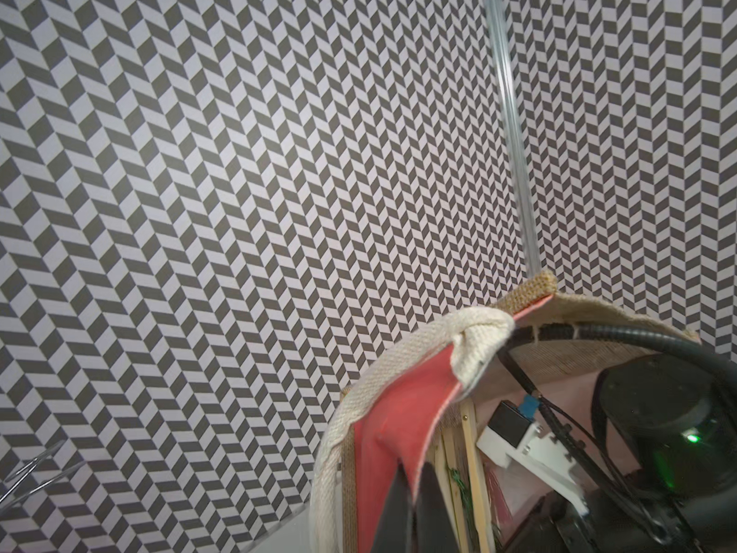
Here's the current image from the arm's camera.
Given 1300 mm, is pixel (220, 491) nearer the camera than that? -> yes
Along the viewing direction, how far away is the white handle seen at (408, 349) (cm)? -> about 10.1 cm
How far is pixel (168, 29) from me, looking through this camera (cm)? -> about 49.1 cm
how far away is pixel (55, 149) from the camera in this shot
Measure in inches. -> about 17.4 in
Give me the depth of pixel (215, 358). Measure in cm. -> about 53.9 cm
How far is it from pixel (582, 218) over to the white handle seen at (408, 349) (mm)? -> about 852 mm
